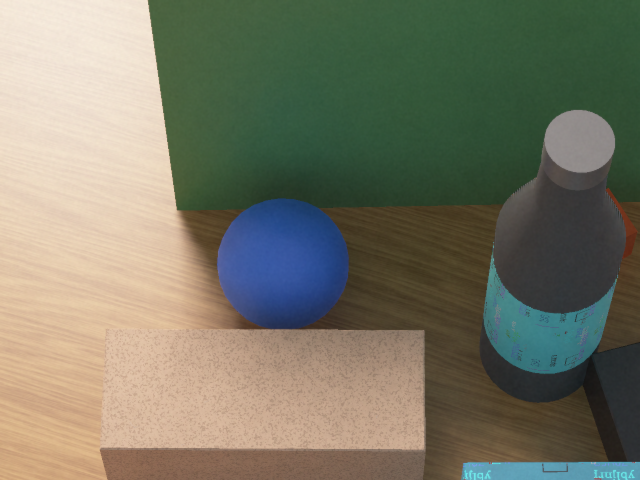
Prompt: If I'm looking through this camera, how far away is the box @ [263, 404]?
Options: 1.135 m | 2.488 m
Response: 1.135 m

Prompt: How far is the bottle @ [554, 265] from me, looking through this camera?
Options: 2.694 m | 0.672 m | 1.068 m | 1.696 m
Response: 1.068 m

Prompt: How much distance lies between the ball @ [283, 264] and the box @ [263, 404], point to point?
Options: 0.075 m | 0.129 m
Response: 0.075 m

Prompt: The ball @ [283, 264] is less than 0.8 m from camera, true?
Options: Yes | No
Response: No

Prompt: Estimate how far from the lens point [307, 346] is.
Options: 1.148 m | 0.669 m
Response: 1.148 m

